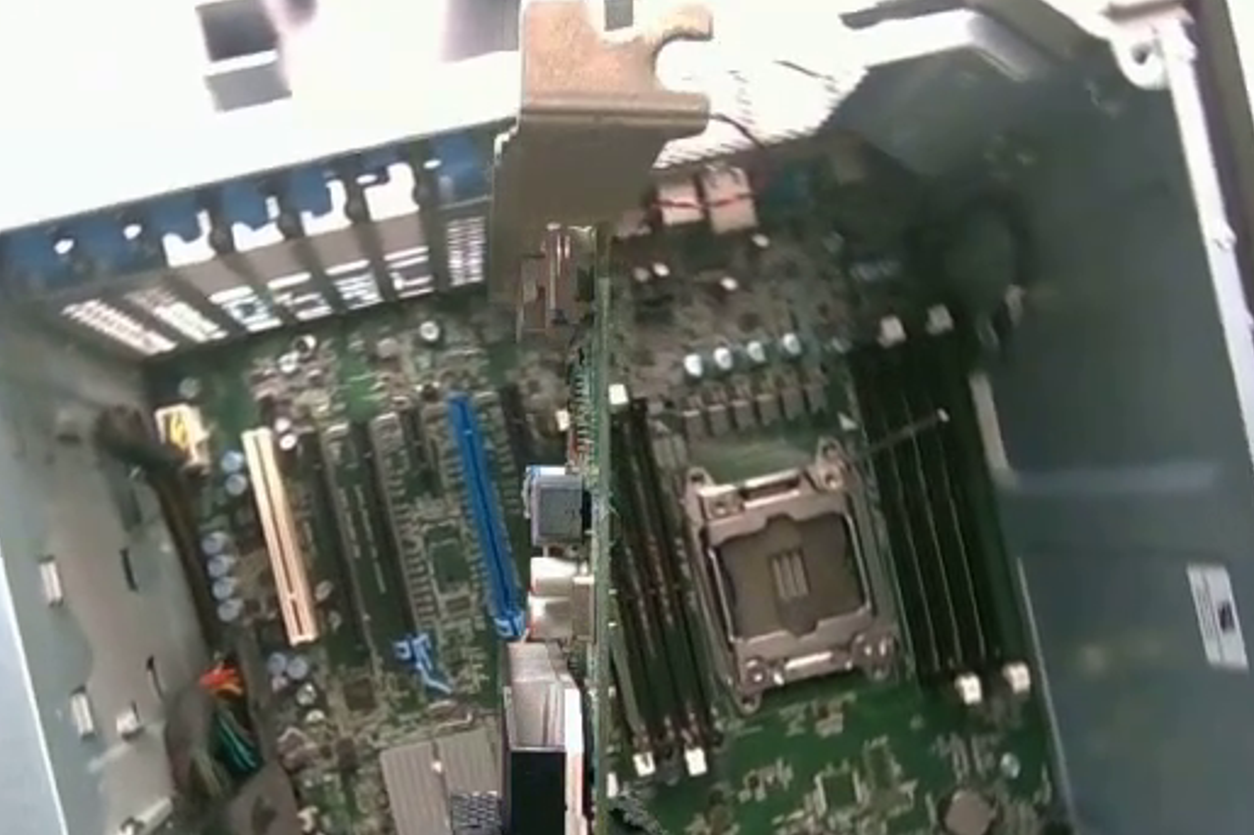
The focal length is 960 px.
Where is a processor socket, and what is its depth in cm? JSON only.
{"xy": [795, 590], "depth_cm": 39.3}
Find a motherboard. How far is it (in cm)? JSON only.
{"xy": [829, 726], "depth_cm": 39.5}
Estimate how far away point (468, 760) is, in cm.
38.6
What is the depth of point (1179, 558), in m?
0.295
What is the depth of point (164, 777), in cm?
31.4
